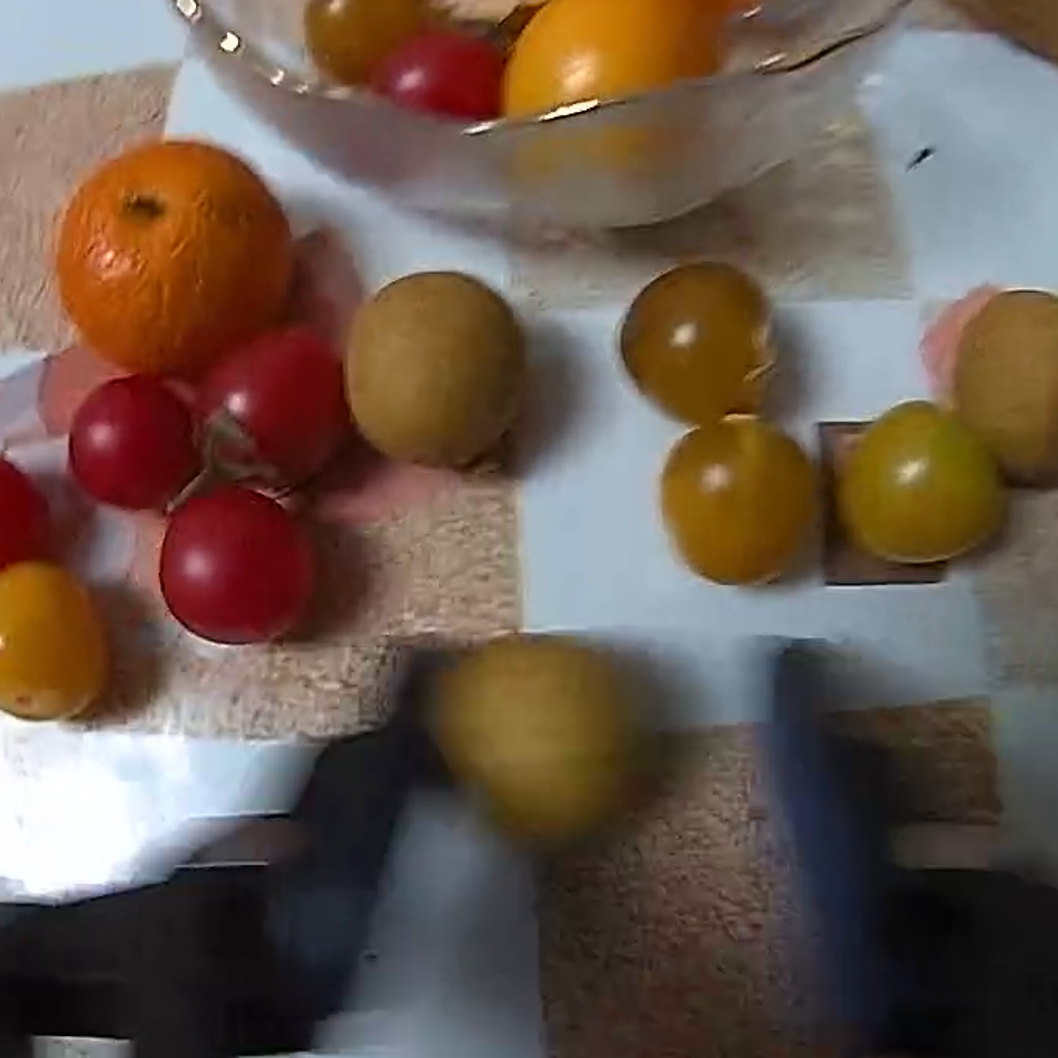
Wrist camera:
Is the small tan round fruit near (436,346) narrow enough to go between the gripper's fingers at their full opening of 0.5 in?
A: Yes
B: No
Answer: B
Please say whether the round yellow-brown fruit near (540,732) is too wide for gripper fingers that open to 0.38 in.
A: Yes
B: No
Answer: A
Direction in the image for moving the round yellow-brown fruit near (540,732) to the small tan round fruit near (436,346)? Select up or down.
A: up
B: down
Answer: A
